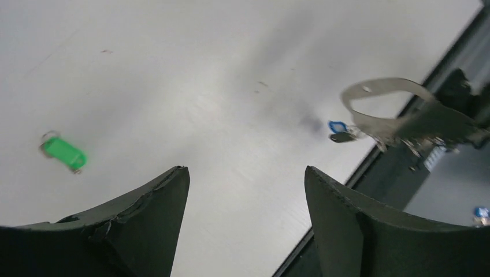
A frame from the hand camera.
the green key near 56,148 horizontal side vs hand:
left
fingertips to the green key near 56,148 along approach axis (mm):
104
